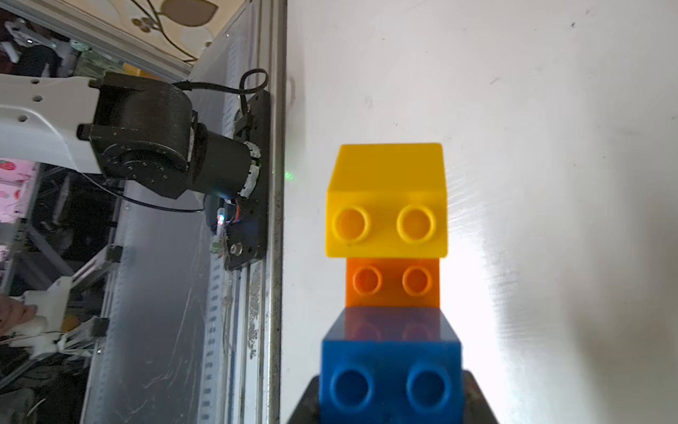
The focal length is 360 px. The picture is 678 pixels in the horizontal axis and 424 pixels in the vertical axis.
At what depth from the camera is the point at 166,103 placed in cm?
34.9

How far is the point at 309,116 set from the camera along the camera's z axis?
0.352 meters

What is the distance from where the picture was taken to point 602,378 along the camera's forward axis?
15.0 cm

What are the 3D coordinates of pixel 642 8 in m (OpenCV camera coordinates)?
(0.153, -0.095, 0.159)

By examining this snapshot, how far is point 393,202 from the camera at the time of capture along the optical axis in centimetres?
9.4

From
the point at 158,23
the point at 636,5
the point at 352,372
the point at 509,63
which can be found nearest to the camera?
the point at 352,372

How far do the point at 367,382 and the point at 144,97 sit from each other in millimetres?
345

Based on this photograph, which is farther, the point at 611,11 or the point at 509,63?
the point at 509,63

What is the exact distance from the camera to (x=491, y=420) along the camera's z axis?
7.7 centimetres

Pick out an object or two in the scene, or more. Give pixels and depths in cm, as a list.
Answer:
- yellow brick (388,206): 9.4 cm
- orange brick (393,283): 10.3 cm
- blue brick (390,393): 7.8 cm

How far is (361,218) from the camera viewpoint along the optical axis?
0.317 feet

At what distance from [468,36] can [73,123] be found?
32.2cm

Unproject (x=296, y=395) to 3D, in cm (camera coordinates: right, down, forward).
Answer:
(-3.1, 13.4, 29.4)

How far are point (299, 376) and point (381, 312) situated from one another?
220 millimetres

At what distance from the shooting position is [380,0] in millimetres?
308

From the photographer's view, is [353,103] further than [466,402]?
Yes

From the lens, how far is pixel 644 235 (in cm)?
14.6

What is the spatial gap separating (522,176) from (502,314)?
7.1cm
